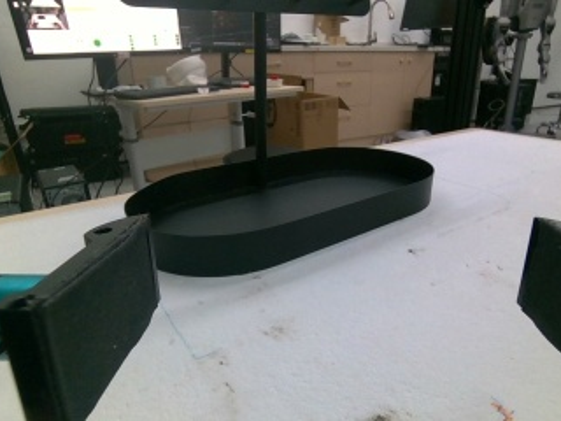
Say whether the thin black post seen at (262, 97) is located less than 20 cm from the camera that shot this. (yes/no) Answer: No
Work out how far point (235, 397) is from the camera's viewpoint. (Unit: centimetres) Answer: Roughly 16.4 cm
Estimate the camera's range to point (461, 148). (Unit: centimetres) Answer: Roughly 56.3 cm
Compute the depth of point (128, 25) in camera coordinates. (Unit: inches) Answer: Roughly 60.5 in
